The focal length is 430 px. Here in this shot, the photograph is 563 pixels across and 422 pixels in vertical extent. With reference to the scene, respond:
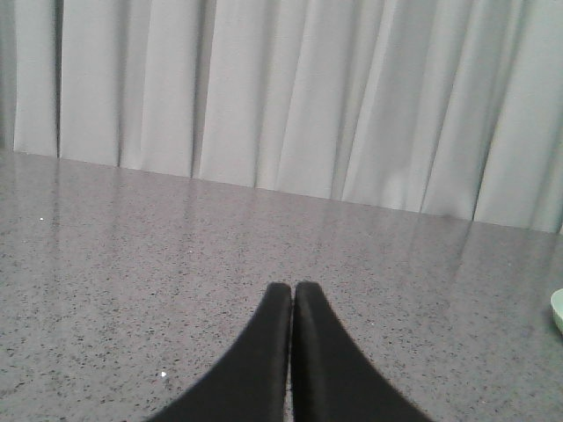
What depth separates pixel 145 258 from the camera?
45.0 centimetres

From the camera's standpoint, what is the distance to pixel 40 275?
15.43 inches

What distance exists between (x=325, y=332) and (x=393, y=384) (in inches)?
10.25

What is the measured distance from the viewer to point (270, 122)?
0.76 m

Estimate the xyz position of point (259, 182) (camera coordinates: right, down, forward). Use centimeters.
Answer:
(-2.2, -1.7, 78.1)

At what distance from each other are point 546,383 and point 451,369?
0.07 metres

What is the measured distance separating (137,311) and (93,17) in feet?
1.80

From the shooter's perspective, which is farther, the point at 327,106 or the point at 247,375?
the point at 327,106

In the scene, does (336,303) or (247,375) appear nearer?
(247,375)

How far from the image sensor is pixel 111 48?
73.1 cm

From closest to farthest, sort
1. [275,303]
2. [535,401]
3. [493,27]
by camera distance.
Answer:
[275,303] → [535,401] → [493,27]

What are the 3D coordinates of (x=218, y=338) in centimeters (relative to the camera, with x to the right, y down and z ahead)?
(-4.0, 11.2, 33.6)

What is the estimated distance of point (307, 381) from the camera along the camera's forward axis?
0.08 meters

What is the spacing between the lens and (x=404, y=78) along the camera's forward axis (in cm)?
71.8

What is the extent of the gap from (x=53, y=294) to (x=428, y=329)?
323 mm

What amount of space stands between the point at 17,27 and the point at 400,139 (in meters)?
0.67

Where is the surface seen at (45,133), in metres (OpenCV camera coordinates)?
(-0.393, -0.102, 0.767)

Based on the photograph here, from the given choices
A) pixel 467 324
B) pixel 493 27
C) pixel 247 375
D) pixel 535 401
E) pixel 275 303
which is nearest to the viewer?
pixel 247 375

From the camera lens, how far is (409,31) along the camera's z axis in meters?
0.69

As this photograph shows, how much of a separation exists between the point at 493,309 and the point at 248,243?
0.27m

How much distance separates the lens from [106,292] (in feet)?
1.24

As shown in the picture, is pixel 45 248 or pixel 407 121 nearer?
pixel 45 248

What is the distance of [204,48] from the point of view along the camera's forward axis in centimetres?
73.7
